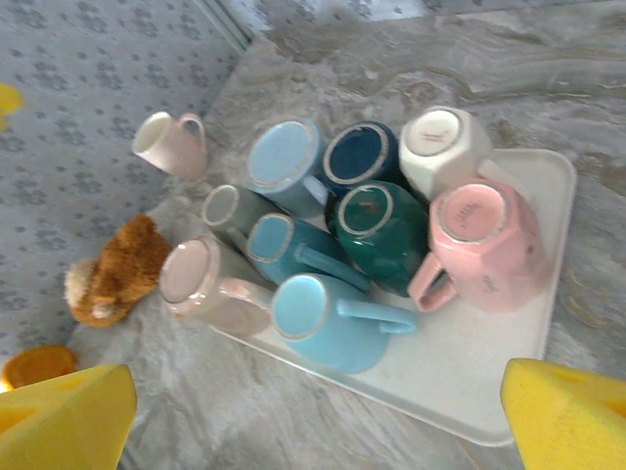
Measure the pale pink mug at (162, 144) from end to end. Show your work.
True size: about 11.5 cm
Edge pixels: (132, 142), (205, 147)
Apparent size = sqrt((205 - 132)^2 + (147 - 142)^2) = 73 px
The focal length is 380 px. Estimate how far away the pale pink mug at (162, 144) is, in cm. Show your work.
Depth = focal length * true size / apparent size = 380 * 11.5 / 73 = 59.9 cm
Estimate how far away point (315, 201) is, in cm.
45.2
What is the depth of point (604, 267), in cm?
30.9
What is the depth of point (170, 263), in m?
0.41
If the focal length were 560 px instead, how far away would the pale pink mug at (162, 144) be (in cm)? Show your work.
Depth = focal length * true size / apparent size = 560 * 11.5 / 73 = 88.2 cm
